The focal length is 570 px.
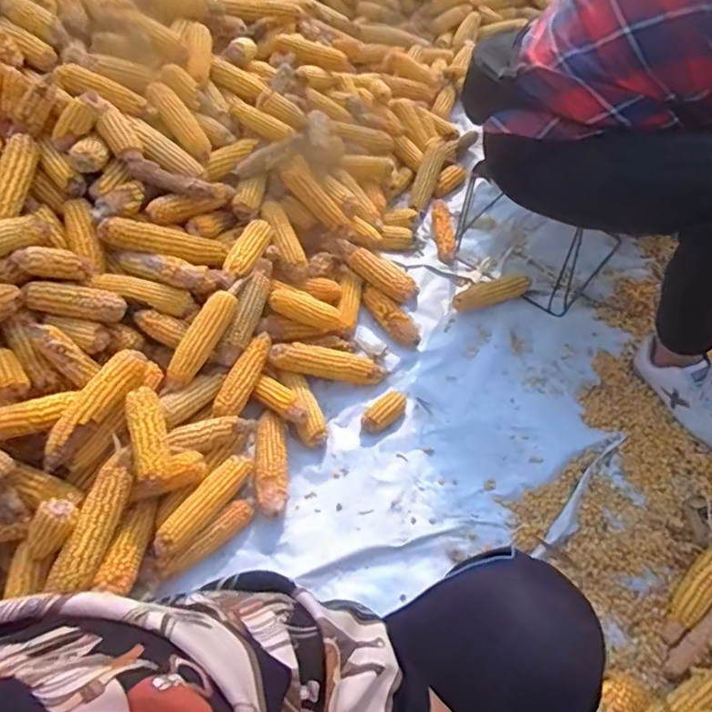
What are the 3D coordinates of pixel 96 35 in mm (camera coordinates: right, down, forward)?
(-504, -631, 1141)

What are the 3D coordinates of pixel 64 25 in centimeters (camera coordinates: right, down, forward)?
(-55.2, -63.5, 111.8)

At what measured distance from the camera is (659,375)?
970 mm

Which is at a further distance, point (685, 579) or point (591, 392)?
point (591, 392)

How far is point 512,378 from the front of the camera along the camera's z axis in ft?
3.544

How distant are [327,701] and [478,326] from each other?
0.916 metres

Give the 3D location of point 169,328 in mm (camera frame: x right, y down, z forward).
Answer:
(-312, -50, 1004)

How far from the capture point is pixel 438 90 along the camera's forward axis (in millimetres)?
1595

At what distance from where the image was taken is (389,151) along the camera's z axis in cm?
137.5

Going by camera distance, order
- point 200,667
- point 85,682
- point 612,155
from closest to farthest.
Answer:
point 85,682, point 200,667, point 612,155

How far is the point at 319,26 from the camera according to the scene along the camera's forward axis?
1.490 meters

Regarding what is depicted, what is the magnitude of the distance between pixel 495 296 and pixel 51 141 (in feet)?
2.847

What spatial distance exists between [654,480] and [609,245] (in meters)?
0.640

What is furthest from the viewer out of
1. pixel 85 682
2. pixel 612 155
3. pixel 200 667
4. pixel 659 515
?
pixel 659 515

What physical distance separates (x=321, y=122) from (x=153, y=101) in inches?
13.54

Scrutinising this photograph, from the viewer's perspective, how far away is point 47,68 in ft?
3.431

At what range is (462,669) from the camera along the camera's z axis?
457mm

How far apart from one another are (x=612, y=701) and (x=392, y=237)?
0.925 metres

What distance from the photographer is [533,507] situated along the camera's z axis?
0.948 m

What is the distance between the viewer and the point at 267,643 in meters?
0.305

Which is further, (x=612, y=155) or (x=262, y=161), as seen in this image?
(x=262, y=161)

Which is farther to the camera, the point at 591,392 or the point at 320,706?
the point at 591,392

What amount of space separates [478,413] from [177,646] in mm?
842
